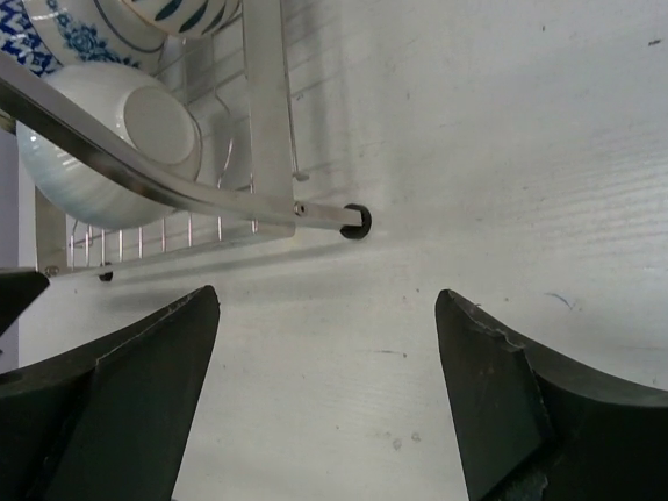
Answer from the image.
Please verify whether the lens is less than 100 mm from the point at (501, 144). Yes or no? No
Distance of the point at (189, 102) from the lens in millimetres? About 441 mm.
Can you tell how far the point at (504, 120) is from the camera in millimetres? Around 240 mm.
